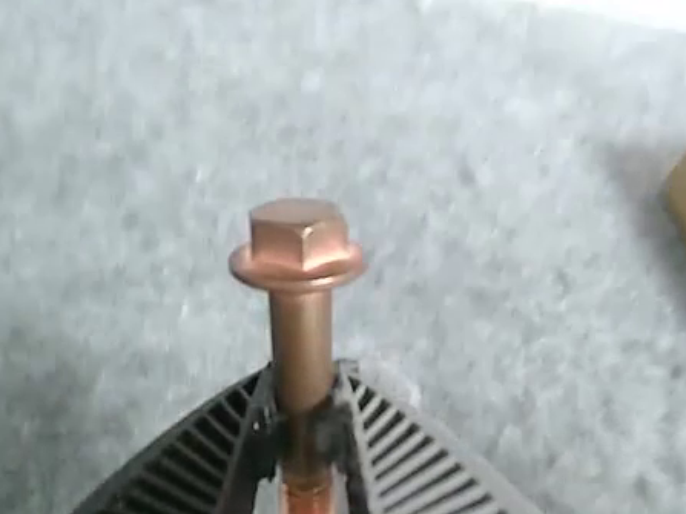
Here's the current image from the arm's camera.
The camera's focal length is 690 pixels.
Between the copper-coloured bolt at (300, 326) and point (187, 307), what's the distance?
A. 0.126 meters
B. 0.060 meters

A.

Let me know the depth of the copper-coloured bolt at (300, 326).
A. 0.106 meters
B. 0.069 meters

A.

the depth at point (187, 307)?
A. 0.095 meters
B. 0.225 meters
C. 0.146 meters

B.

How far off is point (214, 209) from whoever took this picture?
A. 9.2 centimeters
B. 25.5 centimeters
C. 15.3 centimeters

B.

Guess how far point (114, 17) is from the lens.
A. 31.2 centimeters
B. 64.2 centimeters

A.

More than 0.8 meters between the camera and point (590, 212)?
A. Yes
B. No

B.

